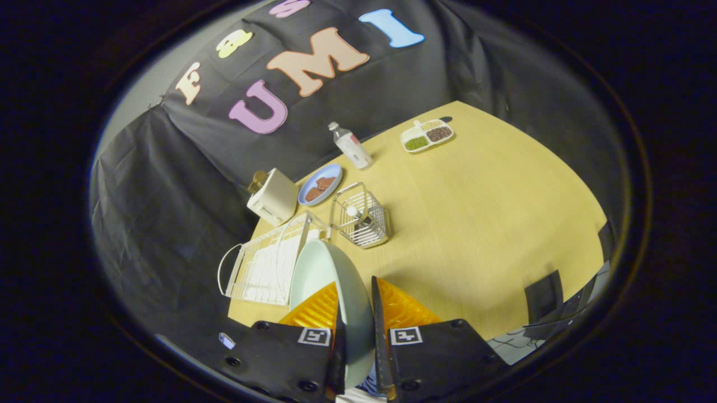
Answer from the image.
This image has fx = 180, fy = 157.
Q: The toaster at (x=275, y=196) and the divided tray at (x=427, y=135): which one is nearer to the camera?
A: The divided tray
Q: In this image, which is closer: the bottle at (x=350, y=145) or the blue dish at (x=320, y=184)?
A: The bottle
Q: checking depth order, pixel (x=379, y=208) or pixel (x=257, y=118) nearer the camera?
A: Pixel (x=379, y=208)
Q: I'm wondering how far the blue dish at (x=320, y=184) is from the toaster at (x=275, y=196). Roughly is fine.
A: 178mm
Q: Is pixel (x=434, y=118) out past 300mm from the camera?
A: Yes
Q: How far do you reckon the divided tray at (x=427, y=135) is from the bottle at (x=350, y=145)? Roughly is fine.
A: 242mm
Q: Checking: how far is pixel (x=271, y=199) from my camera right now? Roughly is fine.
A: 615mm
